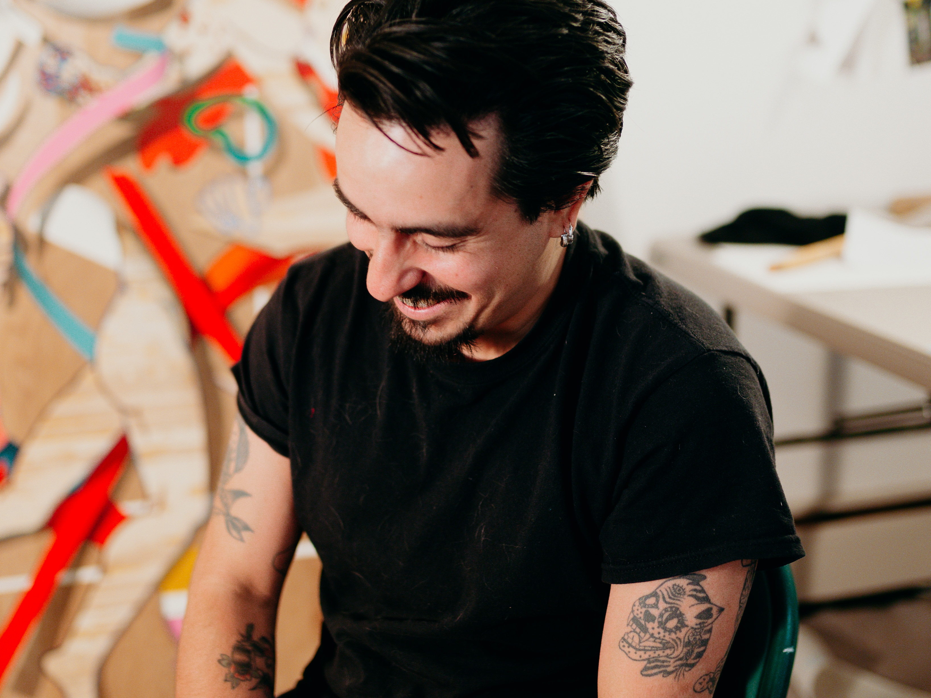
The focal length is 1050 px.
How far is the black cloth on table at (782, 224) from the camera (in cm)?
209.2
